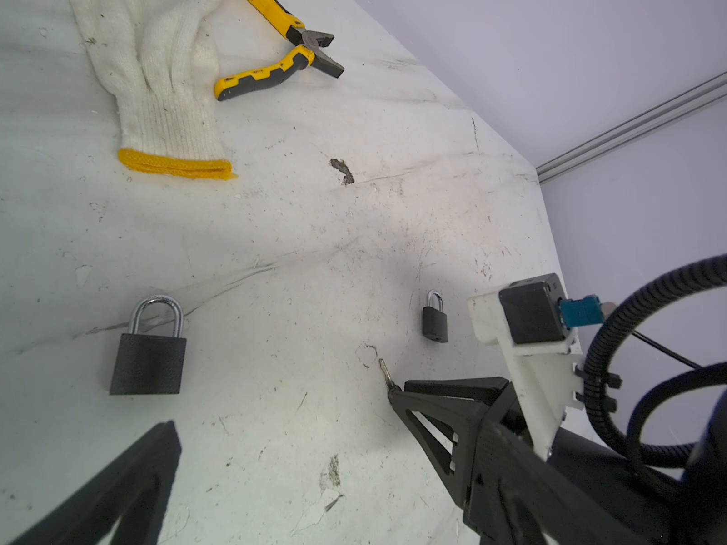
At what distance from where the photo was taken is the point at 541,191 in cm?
79.7

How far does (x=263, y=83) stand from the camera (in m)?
0.252

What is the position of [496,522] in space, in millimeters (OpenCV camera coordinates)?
(38, 67, 94)

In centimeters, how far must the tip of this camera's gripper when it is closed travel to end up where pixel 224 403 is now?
11.7

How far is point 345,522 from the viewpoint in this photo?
0.702ft

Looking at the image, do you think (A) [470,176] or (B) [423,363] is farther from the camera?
(A) [470,176]

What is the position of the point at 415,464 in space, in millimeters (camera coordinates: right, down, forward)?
(43, 154, 272)

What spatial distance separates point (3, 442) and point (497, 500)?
0.194 meters

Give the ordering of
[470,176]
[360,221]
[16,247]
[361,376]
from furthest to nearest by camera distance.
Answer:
[470,176], [360,221], [361,376], [16,247]

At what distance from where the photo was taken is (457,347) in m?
0.360

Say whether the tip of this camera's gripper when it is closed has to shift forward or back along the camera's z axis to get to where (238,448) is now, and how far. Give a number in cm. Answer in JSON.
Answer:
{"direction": "forward", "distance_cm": 8.6}

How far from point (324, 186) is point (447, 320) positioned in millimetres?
198

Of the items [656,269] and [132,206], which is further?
[656,269]

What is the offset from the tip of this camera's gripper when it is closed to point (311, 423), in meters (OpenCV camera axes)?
(-0.027, 0.050, 0.121)

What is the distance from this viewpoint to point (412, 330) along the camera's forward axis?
1.037 feet

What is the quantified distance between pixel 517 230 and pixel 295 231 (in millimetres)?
473

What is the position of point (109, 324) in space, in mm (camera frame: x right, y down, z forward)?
(-136, 26, 151)

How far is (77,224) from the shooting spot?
152mm

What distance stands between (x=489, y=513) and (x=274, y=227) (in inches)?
8.86

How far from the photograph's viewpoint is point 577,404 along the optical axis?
0.605ft

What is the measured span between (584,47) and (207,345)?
69.1cm

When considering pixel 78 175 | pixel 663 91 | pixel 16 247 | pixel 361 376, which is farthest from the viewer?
pixel 663 91

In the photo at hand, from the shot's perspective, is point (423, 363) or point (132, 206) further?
point (423, 363)

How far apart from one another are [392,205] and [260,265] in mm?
181

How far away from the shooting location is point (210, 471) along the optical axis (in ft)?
0.546

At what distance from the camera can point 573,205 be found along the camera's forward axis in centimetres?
74.3

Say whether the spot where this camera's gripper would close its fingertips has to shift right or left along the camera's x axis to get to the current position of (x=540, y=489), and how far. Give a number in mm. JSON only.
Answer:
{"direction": "right", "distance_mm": 51}
